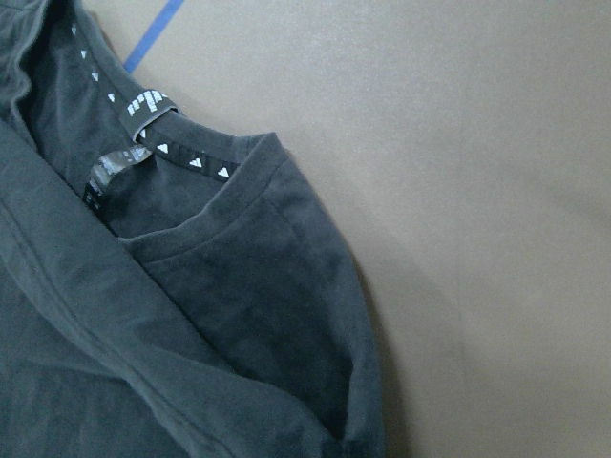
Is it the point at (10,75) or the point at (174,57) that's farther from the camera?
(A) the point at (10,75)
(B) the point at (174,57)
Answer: A
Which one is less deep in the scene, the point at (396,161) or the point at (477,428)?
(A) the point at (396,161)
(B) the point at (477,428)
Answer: B
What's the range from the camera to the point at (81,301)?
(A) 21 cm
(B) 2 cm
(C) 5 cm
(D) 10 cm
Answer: A
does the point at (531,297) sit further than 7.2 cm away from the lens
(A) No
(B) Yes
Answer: B
